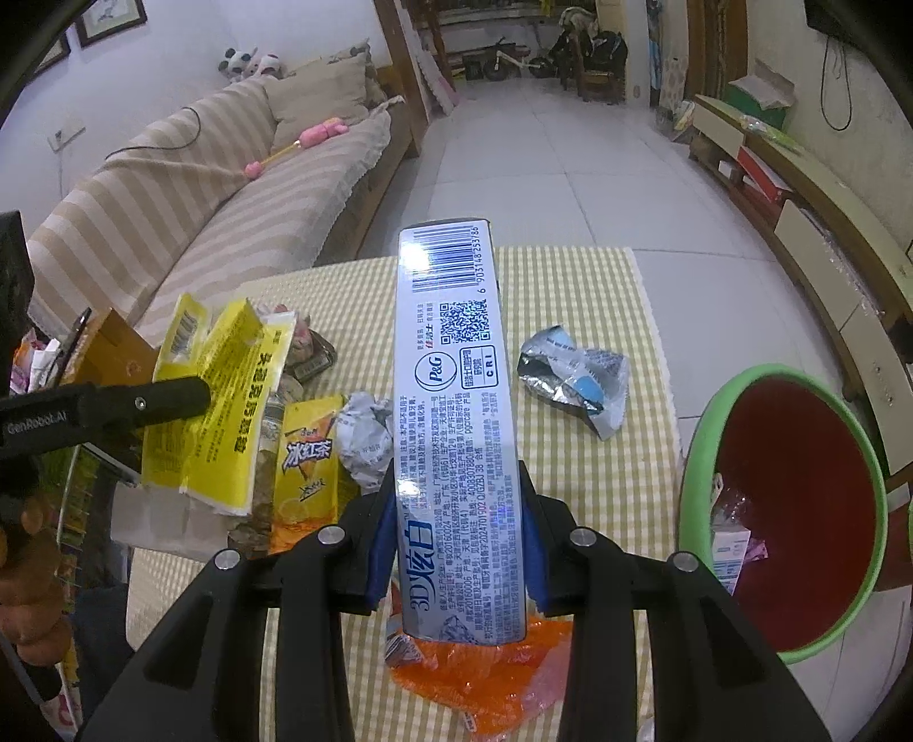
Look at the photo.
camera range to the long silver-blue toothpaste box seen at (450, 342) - 0.11 m
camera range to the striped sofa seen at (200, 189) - 0.82 m
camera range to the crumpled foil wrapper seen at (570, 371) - 0.23 m
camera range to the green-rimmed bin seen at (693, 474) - 0.18 m
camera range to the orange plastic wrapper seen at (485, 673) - 0.14 m
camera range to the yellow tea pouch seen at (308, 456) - 0.23 m
